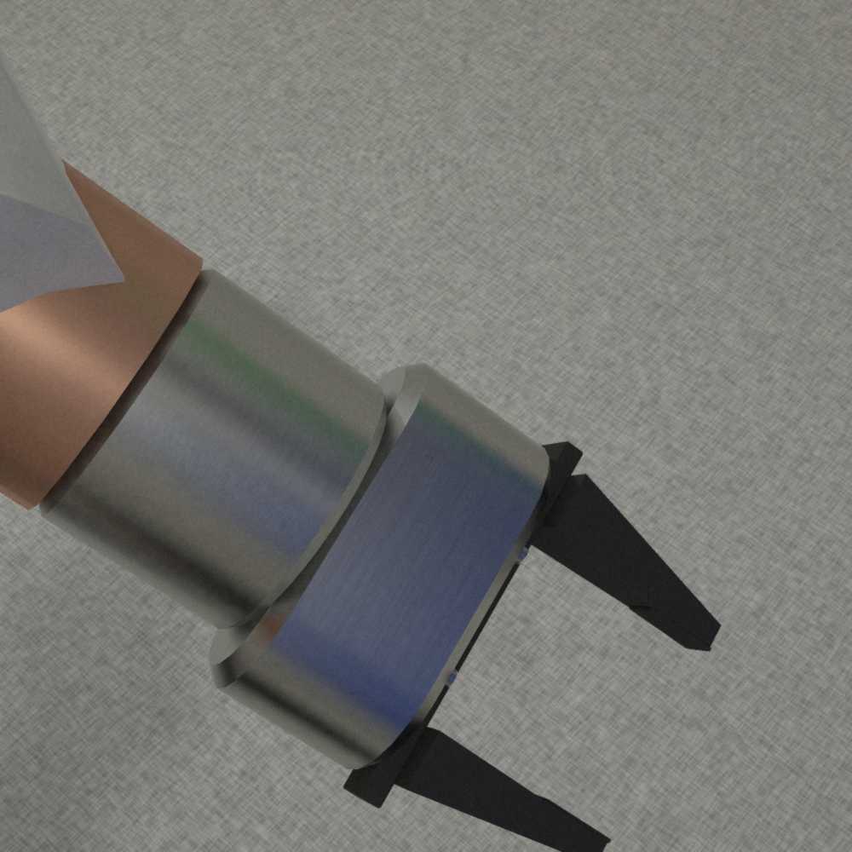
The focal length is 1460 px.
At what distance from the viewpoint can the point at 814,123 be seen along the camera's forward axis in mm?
1511

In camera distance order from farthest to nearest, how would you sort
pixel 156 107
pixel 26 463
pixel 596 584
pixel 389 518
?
pixel 156 107
pixel 596 584
pixel 389 518
pixel 26 463

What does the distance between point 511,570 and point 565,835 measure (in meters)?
0.066

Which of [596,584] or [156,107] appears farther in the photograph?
[156,107]

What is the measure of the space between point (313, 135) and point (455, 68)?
0.177 m

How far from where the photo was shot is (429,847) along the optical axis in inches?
43.52

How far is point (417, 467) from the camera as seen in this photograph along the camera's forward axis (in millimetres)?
336

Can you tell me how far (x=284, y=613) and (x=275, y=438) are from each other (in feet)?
0.133

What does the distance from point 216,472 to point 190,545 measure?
1.8cm

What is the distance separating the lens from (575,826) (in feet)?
1.178

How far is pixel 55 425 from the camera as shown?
303 millimetres

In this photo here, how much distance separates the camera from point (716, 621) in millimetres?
379

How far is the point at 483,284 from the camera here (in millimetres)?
1400

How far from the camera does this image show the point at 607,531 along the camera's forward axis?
0.363 m

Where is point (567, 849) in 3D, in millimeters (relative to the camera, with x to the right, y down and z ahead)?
(35, 104, 358)

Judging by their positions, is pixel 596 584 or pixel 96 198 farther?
pixel 596 584

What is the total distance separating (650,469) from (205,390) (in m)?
1.008

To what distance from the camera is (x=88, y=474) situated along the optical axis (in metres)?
0.308

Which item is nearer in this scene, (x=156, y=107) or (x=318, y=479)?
(x=318, y=479)

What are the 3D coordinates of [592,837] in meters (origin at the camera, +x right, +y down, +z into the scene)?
(0.041, 0.102, 0.361)

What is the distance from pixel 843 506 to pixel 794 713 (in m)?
0.201

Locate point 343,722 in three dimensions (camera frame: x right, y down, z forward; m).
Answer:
(-0.019, 0.067, 0.331)

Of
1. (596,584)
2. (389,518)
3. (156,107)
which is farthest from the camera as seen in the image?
(156,107)
